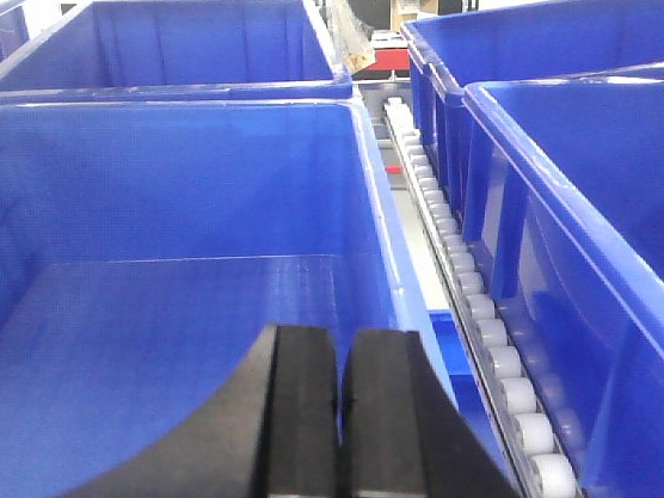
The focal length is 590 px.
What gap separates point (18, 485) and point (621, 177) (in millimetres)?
591

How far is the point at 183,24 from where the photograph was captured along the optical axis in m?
0.926

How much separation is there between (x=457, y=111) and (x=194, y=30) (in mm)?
519

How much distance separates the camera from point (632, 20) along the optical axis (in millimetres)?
867

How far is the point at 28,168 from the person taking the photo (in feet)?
1.709

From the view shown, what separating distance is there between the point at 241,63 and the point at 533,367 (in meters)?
0.697

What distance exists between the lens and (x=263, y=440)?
0.271 feet

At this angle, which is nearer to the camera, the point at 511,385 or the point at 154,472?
the point at 154,472

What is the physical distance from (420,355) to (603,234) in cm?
26.5

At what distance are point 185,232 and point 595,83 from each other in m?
0.413

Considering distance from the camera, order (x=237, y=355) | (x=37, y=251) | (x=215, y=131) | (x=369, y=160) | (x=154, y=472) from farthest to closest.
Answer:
(x=37, y=251)
(x=215, y=131)
(x=237, y=355)
(x=369, y=160)
(x=154, y=472)

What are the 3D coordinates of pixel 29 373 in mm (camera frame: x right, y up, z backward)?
(-236, -97, -462)

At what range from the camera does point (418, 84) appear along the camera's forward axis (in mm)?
836

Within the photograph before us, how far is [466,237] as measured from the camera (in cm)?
63.6

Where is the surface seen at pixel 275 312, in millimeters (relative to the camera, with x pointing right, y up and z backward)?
(-51, -57, -527)

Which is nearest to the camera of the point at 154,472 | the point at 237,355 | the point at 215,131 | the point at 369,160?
the point at 154,472

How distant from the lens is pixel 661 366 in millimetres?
294

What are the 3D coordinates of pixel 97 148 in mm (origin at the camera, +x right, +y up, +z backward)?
(-207, 89, -520)

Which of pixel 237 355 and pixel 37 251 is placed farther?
pixel 37 251

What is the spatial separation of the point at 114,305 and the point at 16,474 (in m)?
0.176

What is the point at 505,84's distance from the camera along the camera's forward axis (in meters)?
0.557

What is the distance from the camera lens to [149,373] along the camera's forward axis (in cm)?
46.5
